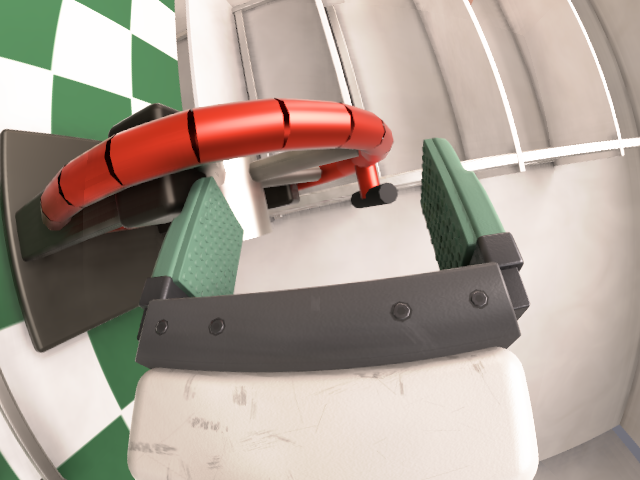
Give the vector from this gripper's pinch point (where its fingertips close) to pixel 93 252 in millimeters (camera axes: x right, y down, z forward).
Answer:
(-208, 34, 93)

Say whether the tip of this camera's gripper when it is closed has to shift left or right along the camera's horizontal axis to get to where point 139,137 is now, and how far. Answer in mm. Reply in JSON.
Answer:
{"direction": "left", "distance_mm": 64}

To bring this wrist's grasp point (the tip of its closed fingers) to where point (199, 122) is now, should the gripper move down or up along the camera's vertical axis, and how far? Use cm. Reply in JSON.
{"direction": "up", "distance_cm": 1.8}

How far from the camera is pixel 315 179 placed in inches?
11.25

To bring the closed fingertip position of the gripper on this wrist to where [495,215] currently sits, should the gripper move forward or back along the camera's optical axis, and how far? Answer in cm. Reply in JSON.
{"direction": "back", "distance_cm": 5.0}

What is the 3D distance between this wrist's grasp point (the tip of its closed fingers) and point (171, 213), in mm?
64

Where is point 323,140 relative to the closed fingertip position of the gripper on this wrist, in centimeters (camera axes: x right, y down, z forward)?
(0.1, -1.9, -0.9)

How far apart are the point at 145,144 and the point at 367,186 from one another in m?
0.181

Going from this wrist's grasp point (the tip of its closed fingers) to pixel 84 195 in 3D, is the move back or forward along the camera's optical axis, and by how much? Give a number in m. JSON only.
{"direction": "back", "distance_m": 0.034}

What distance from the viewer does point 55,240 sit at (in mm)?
134

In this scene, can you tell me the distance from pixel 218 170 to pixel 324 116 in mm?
62

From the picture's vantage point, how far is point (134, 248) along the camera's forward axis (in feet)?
0.914

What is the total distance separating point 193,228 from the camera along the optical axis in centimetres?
10.3

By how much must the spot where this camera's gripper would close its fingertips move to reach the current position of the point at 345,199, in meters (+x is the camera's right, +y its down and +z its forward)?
(0.104, -0.145, 1.107)

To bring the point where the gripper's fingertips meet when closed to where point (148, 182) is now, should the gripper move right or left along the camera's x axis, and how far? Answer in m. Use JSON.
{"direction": "left", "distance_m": 0.070}

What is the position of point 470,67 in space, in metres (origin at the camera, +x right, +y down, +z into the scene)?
(0.501, -0.574, 0.806)

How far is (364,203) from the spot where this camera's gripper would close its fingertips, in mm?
128

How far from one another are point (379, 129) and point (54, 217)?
170 millimetres

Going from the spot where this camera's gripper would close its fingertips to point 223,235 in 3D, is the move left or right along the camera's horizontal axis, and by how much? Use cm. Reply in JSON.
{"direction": "left", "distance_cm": 4.3}

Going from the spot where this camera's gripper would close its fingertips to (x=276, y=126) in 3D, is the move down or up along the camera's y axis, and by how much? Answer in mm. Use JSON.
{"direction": "up", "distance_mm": 19}
